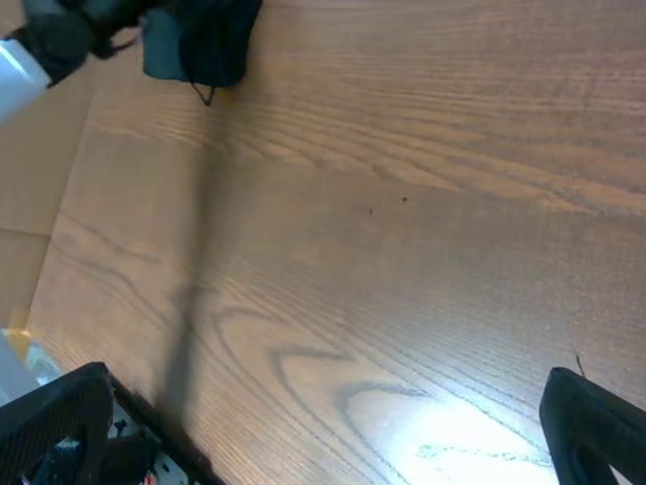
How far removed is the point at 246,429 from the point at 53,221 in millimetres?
710

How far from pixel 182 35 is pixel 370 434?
22.75 inches

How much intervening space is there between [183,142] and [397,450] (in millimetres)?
530

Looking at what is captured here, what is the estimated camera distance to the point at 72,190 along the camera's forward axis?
0.91 meters

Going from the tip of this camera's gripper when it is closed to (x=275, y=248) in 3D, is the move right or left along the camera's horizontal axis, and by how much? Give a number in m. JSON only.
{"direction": "left", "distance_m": 0.057}

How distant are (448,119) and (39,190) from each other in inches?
34.03

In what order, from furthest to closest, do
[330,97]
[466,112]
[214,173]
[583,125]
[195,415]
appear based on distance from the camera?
1. [214,173]
2. [195,415]
3. [330,97]
4. [466,112]
5. [583,125]

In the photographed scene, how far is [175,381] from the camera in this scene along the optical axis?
591 millimetres

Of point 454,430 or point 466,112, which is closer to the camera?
point 454,430

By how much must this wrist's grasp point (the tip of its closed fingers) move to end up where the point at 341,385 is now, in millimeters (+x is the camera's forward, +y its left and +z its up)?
(335, -17, -107)

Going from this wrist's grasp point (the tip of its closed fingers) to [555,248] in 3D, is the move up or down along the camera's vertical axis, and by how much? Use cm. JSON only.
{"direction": "up", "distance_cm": 3.0}

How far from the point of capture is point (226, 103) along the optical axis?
24.73 inches

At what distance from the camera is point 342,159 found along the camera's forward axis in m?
0.48

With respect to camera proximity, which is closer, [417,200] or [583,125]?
[583,125]

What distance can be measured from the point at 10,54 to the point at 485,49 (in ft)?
1.44

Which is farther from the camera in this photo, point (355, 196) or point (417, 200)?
point (355, 196)

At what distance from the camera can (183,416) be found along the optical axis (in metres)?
0.57

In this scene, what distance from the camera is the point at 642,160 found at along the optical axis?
1.011 ft

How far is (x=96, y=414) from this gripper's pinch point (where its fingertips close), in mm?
48

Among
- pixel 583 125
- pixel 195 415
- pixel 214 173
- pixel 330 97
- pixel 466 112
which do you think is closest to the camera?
pixel 583 125

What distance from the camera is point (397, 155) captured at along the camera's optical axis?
1.429 feet

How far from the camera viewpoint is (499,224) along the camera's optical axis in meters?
0.36

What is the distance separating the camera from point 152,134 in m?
0.74

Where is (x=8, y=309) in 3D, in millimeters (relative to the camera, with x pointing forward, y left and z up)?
(921, 664, -141)

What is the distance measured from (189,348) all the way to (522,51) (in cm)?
51.3

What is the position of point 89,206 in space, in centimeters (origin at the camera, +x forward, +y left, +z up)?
(84.2, 45.0, 6.9)

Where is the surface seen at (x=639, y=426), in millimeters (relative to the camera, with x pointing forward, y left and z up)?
(67, -50, -29)
